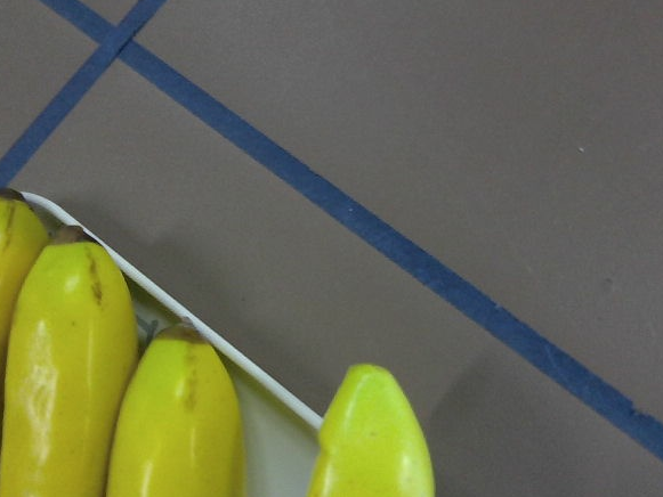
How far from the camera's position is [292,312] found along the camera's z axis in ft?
0.617

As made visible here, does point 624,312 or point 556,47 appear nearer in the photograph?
point 624,312

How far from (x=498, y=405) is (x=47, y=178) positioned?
0.616 ft

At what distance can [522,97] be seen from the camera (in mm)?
197

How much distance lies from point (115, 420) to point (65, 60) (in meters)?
0.151

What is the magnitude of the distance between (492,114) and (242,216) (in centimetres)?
9.9

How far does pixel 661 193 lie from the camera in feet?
0.608

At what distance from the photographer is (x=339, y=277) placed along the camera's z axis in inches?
7.46

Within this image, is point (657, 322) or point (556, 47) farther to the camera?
point (556, 47)

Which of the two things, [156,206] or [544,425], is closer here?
[544,425]

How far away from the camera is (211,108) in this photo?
0.680 ft

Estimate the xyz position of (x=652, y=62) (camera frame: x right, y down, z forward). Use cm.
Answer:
(11.6, -6.8, 19.5)

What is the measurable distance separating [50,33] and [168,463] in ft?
0.604

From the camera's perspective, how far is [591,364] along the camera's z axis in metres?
0.176

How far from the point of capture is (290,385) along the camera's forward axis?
183 millimetres

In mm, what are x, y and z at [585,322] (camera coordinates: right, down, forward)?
(85, 25, 179)

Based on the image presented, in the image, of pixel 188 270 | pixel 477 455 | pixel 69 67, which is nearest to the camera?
pixel 477 455

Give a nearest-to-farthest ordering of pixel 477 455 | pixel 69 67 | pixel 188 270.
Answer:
1. pixel 477 455
2. pixel 188 270
3. pixel 69 67

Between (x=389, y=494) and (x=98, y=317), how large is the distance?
9.5 centimetres

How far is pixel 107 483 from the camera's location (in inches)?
5.76

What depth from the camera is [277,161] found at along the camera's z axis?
201 millimetres

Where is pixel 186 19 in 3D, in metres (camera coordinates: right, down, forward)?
(-0.059, -0.093, 0.216)

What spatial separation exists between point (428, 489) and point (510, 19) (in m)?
0.169
